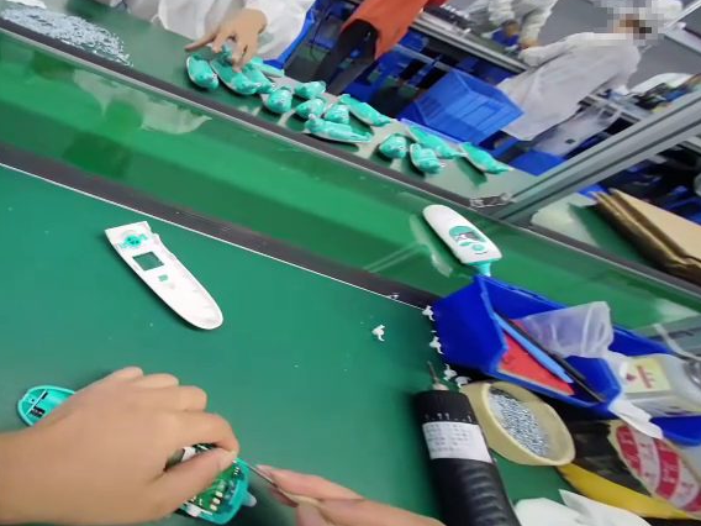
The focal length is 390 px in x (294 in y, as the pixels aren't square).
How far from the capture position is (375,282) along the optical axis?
47.4 cm

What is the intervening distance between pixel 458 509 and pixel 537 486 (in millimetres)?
124

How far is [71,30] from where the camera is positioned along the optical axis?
0.505 metres

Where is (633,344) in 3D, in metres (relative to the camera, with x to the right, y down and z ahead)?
(0.240, 0.108, 0.563)

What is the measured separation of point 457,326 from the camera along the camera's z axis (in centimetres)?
45.9

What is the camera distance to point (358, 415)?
0.332 m

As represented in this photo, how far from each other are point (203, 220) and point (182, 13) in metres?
0.822

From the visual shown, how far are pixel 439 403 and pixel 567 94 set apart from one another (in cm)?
394.4

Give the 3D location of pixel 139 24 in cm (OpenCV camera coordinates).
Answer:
(-40.4, -68.6, 76.2)

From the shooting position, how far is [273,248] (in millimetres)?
408

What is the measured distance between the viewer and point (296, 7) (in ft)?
2.785

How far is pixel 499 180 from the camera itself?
1.069 metres

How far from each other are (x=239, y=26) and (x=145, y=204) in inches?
21.26

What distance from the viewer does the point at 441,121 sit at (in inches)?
131.65

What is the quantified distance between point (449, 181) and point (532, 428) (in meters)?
0.663

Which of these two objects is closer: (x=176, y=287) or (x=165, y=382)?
(x=165, y=382)

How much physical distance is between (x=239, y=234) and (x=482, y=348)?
0.773 ft

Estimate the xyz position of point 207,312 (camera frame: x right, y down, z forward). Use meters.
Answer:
(-0.095, 0.049, 0.285)

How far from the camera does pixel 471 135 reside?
342.0cm
